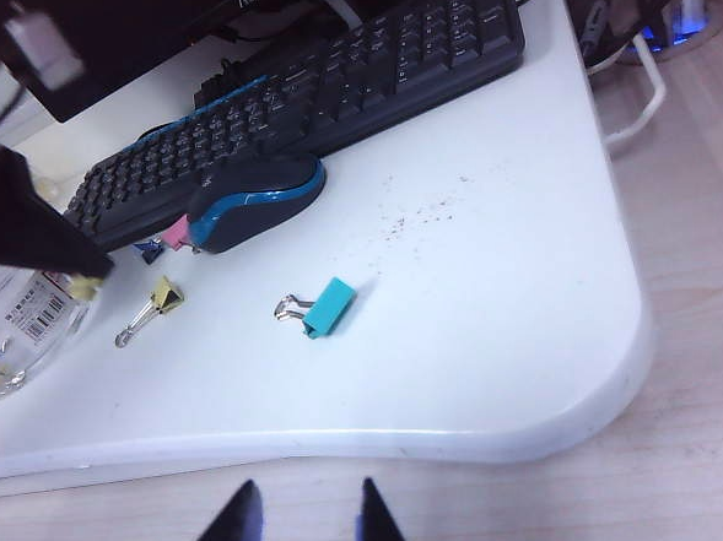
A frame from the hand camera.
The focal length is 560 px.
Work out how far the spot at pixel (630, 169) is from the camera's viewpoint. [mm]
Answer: 313 mm.
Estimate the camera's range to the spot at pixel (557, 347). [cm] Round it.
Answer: 19 cm.
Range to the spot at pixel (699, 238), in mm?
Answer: 259 mm.
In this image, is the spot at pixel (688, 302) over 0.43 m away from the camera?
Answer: No.
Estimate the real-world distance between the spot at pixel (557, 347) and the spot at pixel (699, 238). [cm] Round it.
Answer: 12 cm.
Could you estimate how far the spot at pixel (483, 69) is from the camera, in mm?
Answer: 332 mm.
